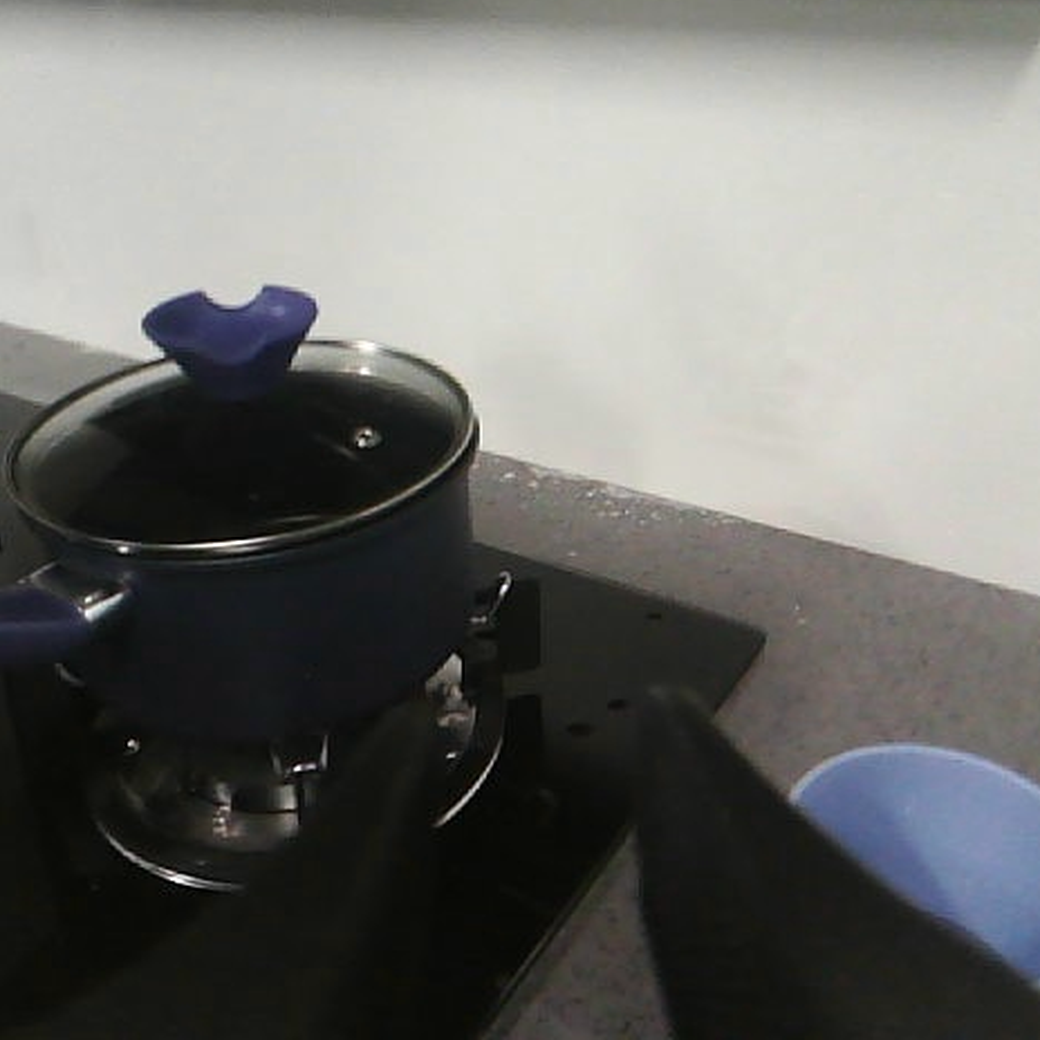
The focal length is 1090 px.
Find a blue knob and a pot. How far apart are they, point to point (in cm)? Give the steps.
Blue knob: pixel (227, 337), depth ≈ 39.4 cm
Pot: pixel (279, 595), depth ≈ 35.2 cm
Difference across the image ≈ 9.2 cm
Depth difference = 39.4 − 35.2 = 4.2 cm
Straight-line distance = √(difference across the image² + depth difference²) = √(9.2² + 4.2²) = 10.1 cm
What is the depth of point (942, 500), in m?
0.557
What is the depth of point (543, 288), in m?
0.628
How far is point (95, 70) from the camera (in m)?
0.748
